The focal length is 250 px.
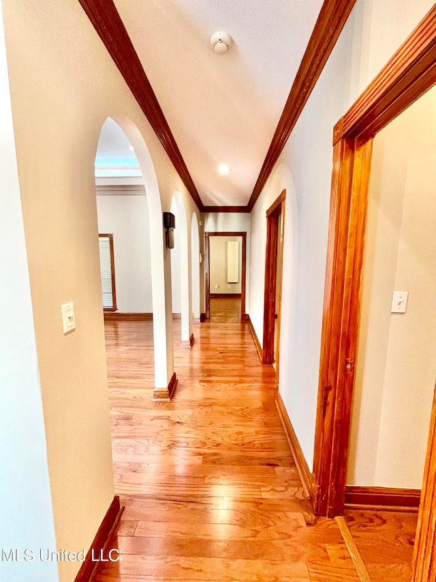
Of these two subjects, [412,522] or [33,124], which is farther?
[412,522]

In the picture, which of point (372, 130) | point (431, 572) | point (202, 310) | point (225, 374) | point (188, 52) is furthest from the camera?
point (202, 310)

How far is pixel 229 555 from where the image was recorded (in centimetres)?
122

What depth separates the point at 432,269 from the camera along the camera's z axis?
4.09 feet

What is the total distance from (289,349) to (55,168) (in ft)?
6.16

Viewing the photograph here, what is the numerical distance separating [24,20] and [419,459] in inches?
99.2

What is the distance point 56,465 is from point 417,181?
192 cm

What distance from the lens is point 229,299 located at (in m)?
8.55

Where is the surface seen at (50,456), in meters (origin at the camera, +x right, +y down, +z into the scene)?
(-0.58, 0.57, 0.87)

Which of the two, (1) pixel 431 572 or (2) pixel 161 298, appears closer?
(1) pixel 431 572

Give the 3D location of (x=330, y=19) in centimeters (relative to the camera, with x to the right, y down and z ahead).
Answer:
(49, -119, 110)

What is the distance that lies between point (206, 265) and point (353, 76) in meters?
4.72

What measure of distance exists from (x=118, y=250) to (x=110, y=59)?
14.6ft

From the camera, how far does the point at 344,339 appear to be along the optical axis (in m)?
1.24

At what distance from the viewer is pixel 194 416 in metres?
2.27

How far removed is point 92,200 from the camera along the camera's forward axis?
1153 mm

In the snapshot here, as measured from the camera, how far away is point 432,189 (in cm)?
119

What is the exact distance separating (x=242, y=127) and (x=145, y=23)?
3.64 feet

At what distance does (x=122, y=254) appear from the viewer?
5.39m

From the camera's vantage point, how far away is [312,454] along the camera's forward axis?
1.52m

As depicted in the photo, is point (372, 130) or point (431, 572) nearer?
point (431, 572)

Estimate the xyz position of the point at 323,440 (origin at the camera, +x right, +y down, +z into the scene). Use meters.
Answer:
(0.56, 0.79, 1.34)

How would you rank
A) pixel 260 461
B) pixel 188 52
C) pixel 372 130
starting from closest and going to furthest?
pixel 372 130
pixel 188 52
pixel 260 461
